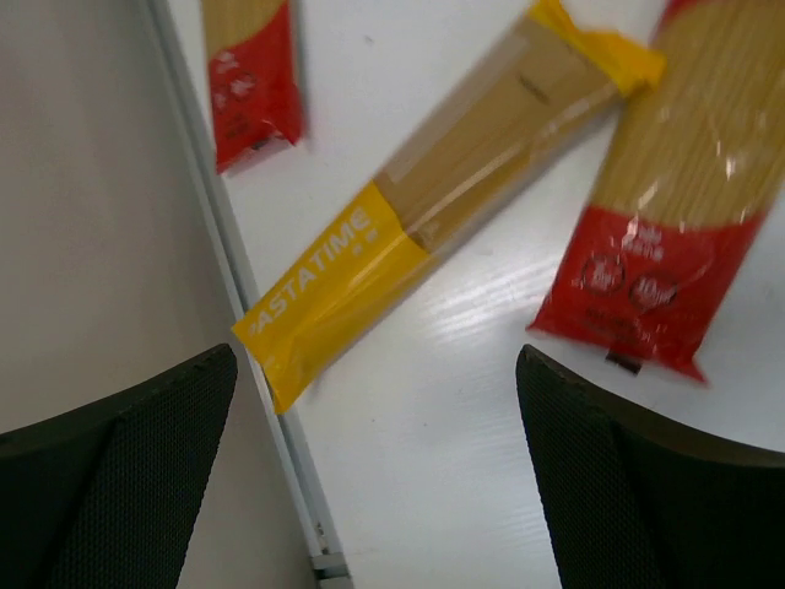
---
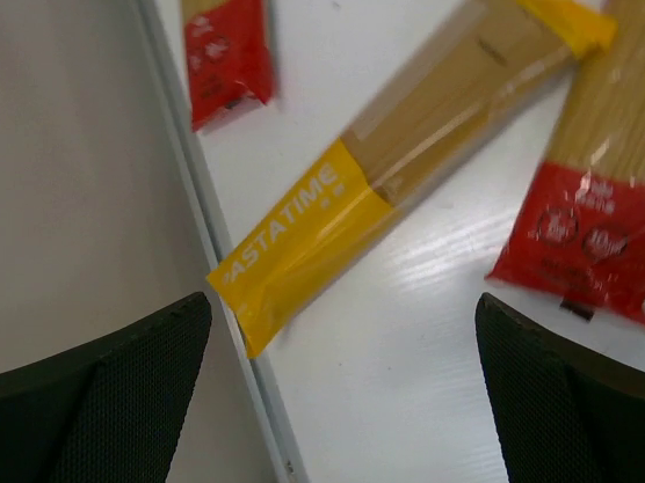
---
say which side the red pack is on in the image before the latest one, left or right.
Right.

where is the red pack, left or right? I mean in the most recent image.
Right.

